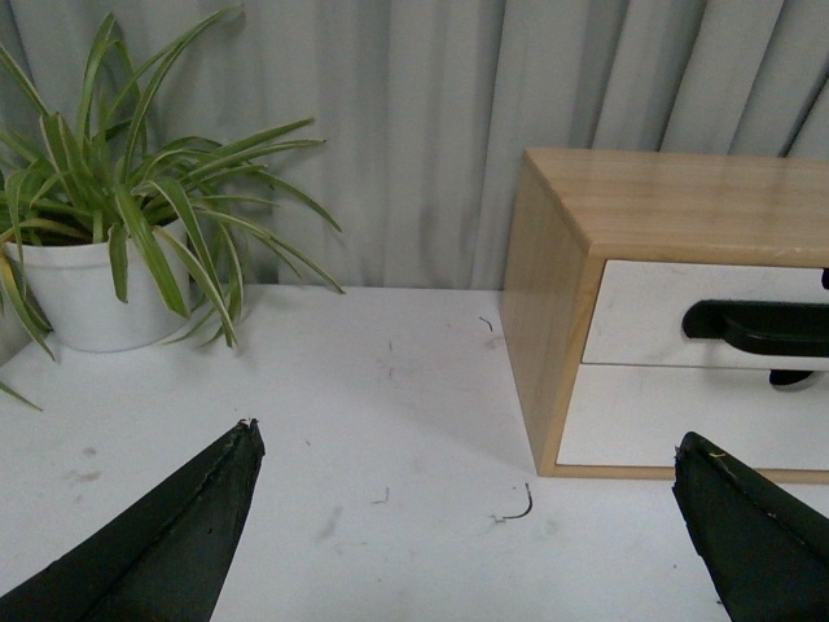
The handle seen at [779, 329] within 30 inches of the fingers' ends? Return a boolean.
true
Would the gripper have to move left or right to meet the plain white drawer seen at [645, 297]?
right
Can you tell how far the plain white drawer seen at [645, 297] is from the camera?
13.3 inches
